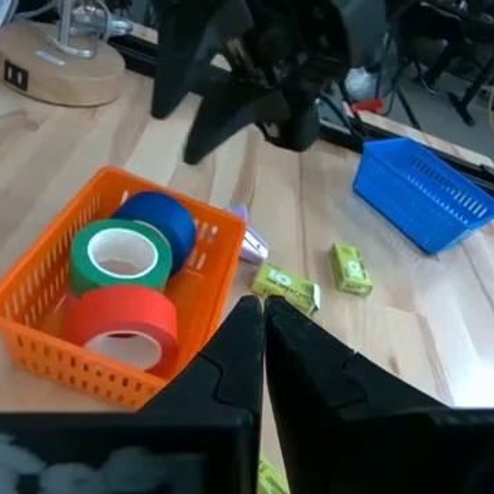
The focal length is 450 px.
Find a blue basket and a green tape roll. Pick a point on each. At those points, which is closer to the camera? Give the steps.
Blue basket: at (438, 206), depth ~ 46.3 cm
Green tape roll: at (120, 251), depth ~ 27.7 cm
Comparison: 27.7 < 46.3
Closer to the camera: green tape roll
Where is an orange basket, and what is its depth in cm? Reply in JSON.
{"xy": [22, 303], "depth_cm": 24.3}
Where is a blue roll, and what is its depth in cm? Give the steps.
Position in the image: (151, 207)
Edges: (132, 196), (189, 251)
Size in the image = sqrt((189 - 132)**2 + (251 - 196)**2) = 79 px
Actual size ~ 5.4 cm
Distance from the camera = focal length * actual size / size in the image = 450 * 5.4 / 79 = 30.8 cm
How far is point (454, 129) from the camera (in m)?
3.54
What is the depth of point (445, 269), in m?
0.48
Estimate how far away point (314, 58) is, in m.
0.29
